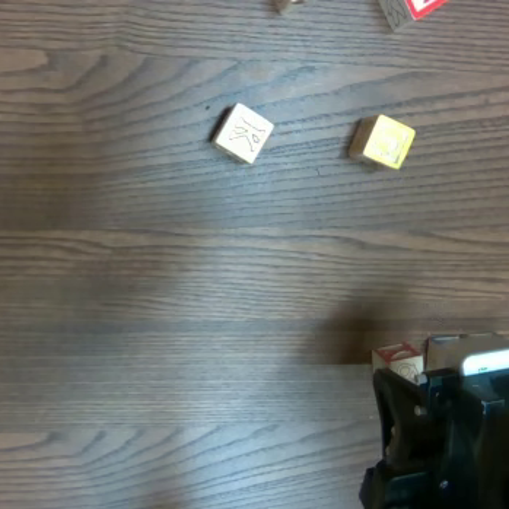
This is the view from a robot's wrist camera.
> Is the pale cream wooden cube at pixel column 245, row 130 off the gripper's direction of travel by a distance of at most 0.009 meters? Answer yes or no.
no
> If the yellow wooden cube at pixel column 382, row 143 stays put, which way does the pale cream wooden cube at pixel column 245, row 130 go to reach it, right or left?
right
> fingertips past the yellow wooden cube at pixel column 382, row 143 after moving the gripper 0.3 meters forward? Answer yes or no.
yes
